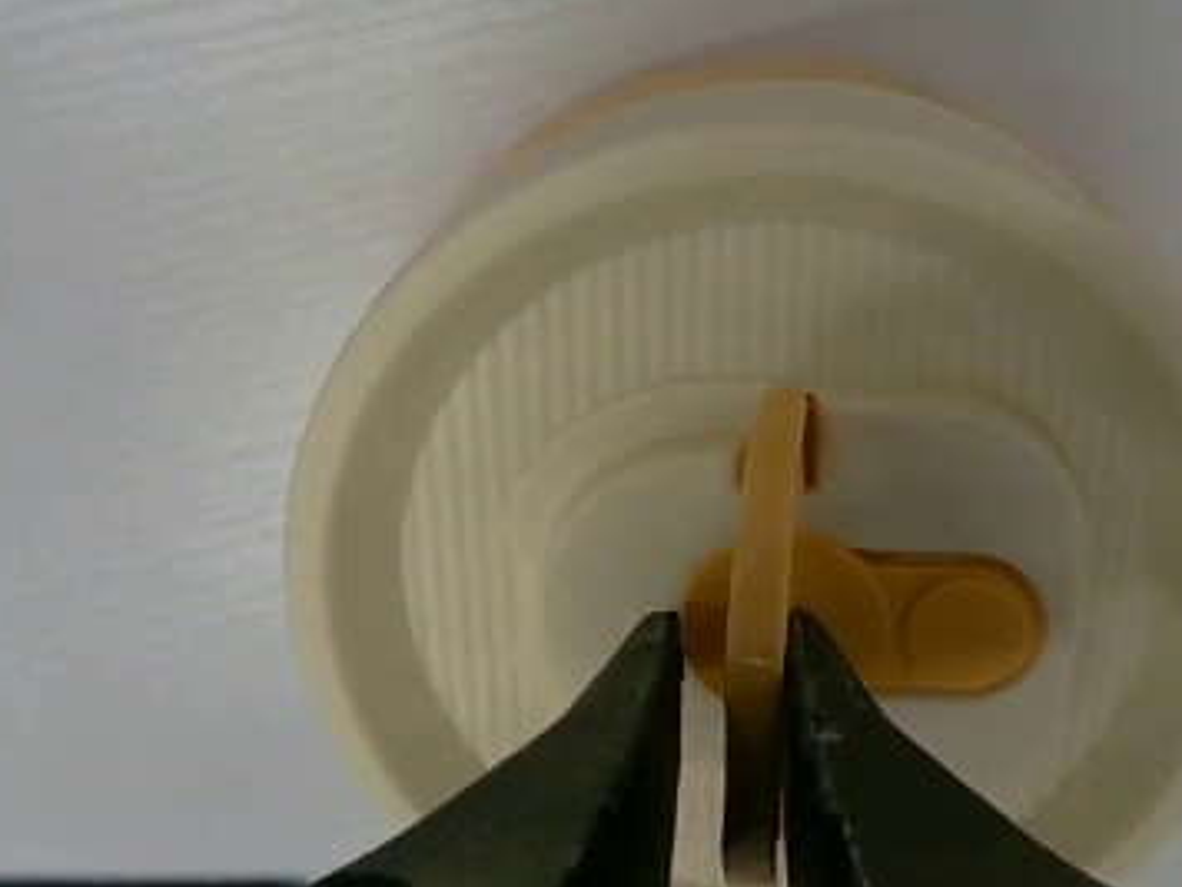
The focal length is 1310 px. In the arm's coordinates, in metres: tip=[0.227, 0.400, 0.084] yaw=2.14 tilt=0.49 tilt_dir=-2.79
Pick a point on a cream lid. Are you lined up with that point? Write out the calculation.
Cream lid: pixel (493, 509)
Where the gripper would land: (724, 629)
Error right in the picture ≈ -0.026 m
Error up in the picture ≈ 0.013 m
Picture right, in the arm's axes = (cos(yaw), sin(yaw)) = (cos(2.14), sin(2.14)) = (-0.539, 0.842)
Picture up, in the arm's axes = (-sin(yaw), cos(yaw)) = (-0.842, -0.539)
Move = error right · picture right + error up · picture up = -0.026 · (-0.539, 0.842) + 0.013 · (-0.842, -0.539) = (0.003, -0.029) m
New position = tip + move = (0.227, 0.400) + (0.003, -0.029) = (0.230, 0.371) m
Length of the move = √(0.003² + (-0.029)²) = 0.029 m
Lined up (within 0.02 m)? 0.029 ≥ 0.02, so no
